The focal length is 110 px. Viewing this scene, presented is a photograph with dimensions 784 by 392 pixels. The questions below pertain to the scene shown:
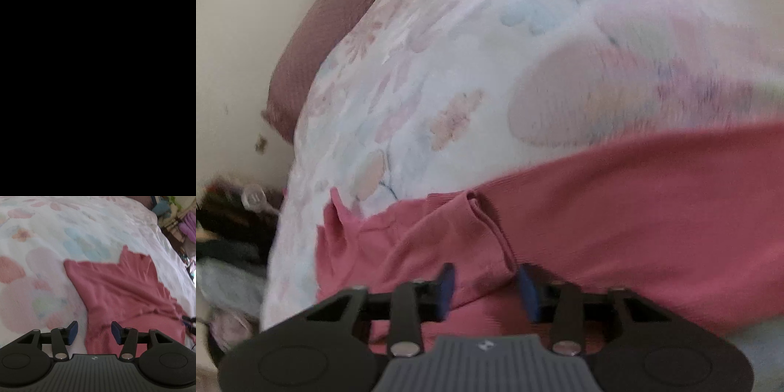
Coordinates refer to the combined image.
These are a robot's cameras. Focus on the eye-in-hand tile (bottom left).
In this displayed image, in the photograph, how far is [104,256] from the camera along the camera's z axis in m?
0.322

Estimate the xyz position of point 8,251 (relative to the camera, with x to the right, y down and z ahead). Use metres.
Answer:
(-0.196, -0.096, 0.175)

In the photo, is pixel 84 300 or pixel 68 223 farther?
pixel 68 223

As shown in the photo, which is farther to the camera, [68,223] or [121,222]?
[121,222]

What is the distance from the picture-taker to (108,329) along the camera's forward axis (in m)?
0.180

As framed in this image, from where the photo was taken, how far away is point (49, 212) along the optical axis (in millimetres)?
339

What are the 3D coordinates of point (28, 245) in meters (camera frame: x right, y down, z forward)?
(-0.162, -0.116, 0.208)

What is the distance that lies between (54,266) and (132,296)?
187 millimetres

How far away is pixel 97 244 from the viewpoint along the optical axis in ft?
1.121

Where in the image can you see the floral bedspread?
[33,241]

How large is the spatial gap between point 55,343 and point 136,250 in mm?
475

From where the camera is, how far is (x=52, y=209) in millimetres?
357

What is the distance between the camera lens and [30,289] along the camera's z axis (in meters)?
0.162

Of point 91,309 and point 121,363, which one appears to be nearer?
point 121,363

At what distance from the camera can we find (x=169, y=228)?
3.972 ft

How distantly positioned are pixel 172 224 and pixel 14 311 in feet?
6.302

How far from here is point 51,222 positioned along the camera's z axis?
298 mm

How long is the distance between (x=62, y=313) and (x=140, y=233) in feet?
2.443

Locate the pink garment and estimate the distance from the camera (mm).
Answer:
(124,289), 261 mm
